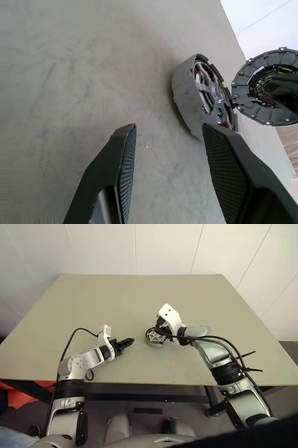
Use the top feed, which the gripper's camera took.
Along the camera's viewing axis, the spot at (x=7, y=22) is 8.7 cm out.
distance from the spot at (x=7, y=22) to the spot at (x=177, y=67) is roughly 13.4 cm
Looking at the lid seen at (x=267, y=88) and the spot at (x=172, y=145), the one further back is the lid seen at (x=267, y=88).
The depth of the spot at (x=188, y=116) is 15.8 cm.
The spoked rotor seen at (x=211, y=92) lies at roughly 17.3 cm from the camera.
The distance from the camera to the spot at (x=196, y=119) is 15.4 cm.
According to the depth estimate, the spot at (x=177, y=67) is 17.9 cm from the camera.
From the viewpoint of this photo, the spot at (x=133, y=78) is 14.1 cm away.
